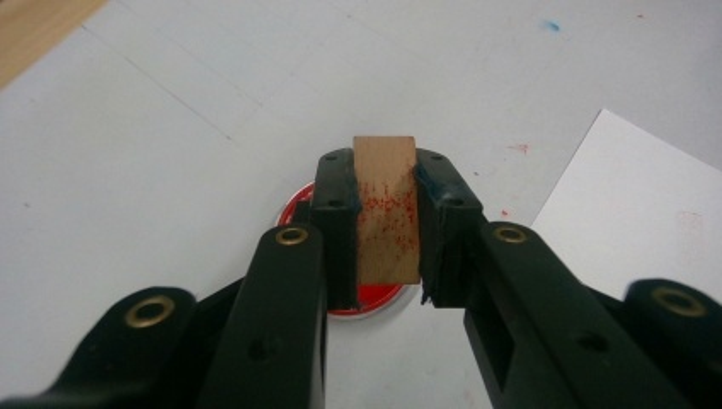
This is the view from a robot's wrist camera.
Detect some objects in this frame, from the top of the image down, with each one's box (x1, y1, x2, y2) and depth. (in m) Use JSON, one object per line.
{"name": "white paper sheet", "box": [533, 111, 722, 300], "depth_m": 0.207}
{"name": "red round container", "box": [276, 182, 404, 319], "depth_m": 0.183}

